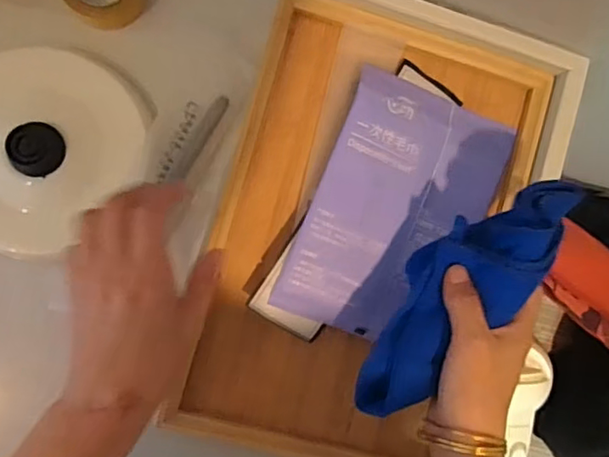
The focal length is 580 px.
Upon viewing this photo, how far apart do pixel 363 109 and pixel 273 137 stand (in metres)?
0.071

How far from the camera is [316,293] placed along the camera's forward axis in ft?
1.370

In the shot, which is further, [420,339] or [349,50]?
[349,50]

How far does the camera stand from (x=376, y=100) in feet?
1.377

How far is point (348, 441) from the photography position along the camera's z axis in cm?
43.2

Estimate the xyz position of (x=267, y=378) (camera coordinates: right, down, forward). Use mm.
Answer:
(-28, 111, 433)

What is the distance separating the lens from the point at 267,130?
1.432 ft

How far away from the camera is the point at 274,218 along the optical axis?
44.1 centimetres

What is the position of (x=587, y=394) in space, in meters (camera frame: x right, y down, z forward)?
(0.381, 0.224, 0.756)

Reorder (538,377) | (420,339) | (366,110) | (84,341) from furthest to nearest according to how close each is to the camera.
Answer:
(538,377)
(366,110)
(420,339)
(84,341)

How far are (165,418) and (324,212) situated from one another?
182mm

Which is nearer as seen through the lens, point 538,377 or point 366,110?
point 366,110

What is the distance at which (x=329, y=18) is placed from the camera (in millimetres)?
430

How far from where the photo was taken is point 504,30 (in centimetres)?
42.2

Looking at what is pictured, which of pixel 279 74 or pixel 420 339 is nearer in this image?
pixel 420 339

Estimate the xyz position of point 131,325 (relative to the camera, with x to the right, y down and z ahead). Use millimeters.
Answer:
(-90, 51, 307)

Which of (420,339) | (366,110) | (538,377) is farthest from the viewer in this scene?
(538,377)

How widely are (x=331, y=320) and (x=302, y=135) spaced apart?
14.2cm

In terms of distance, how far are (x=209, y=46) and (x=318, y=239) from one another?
0.169 m

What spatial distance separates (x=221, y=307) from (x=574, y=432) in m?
0.638

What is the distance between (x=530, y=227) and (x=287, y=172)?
0.188 m

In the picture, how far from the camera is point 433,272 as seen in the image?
1.186 ft

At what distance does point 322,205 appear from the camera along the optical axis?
0.412 m
